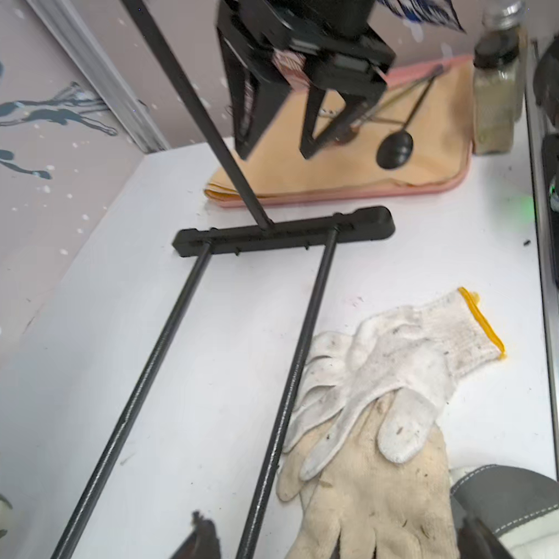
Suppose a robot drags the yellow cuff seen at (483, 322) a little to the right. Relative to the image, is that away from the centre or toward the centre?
away from the centre

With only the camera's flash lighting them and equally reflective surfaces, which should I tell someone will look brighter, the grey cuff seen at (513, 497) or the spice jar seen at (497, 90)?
the grey cuff

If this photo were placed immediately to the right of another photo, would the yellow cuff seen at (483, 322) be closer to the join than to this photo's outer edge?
no

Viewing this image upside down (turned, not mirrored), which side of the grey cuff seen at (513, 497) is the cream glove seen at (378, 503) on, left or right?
right

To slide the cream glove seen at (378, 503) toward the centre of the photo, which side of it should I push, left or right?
right

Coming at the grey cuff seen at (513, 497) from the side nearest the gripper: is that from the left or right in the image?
left

